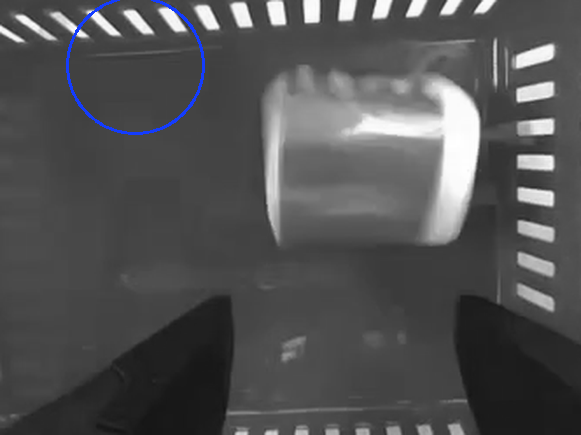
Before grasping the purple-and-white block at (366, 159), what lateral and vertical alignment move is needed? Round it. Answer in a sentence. I'd say 0 centimetres to the right and 3 centimetres up.
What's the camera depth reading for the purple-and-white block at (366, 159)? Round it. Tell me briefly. Maybe 10 centimetres.
